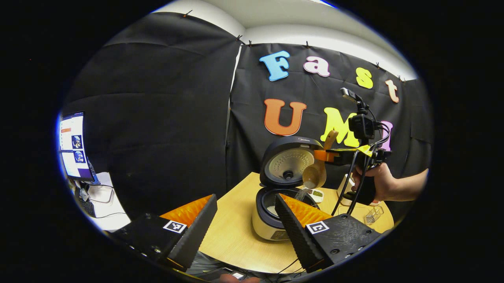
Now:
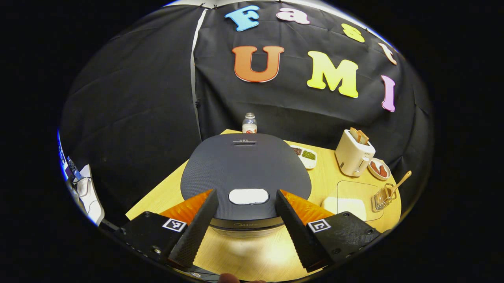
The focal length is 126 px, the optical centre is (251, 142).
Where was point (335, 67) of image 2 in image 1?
[343, 121]
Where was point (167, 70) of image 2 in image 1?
[208, 109]
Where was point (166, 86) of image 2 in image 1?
[205, 125]
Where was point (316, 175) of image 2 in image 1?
[323, 207]
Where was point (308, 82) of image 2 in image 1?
[321, 137]
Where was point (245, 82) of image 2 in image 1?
[272, 134]
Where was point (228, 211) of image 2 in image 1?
hidden
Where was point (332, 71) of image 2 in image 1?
[341, 126]
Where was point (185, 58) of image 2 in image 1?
[223, 100]
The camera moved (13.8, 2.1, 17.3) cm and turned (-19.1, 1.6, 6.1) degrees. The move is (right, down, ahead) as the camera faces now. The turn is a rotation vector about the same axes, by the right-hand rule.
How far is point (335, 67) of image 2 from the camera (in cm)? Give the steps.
Same point in image 1: (343, 121)
Lens distortion: too large to triangulate
Depth ≈ 46.4 cm
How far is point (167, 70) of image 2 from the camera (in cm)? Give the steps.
Same point in image 1: (208, 109)
Lens distortion: too large to triangulate
Depth ≈ 49.8 cm
